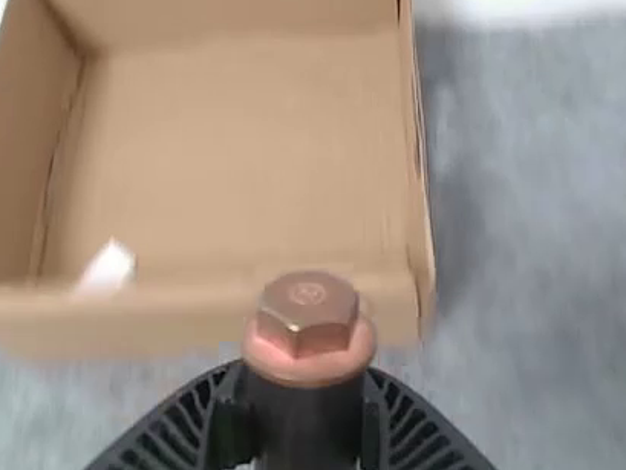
When the carpet at <603, 283> and the bolt at <308, 328> are compared by camera distance, the farther is the carpet.
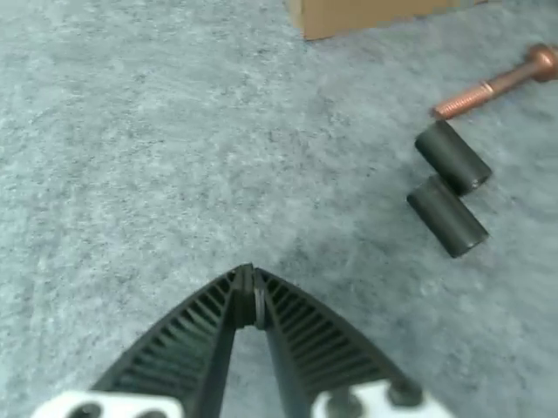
When the spot at pixel <472, 324> and the loose copper bolt at <497, 83> are compared by camera distance, the farther is the loose copper bolt at <497, 83>.
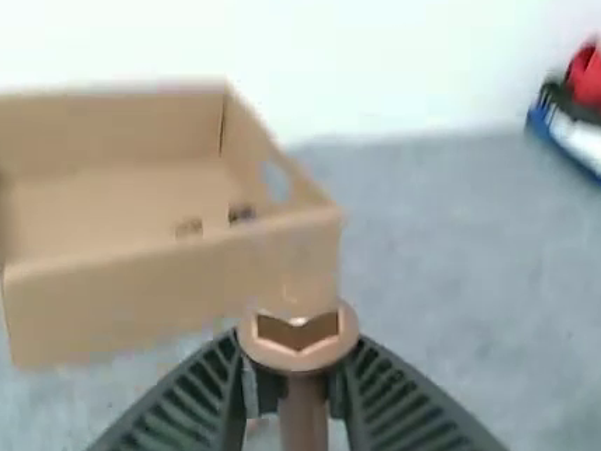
When the spot at pixel <126, 325> and the bolt at <299, 430> are compared by camera distance, the farther is the spot at pixel <126, 325>.
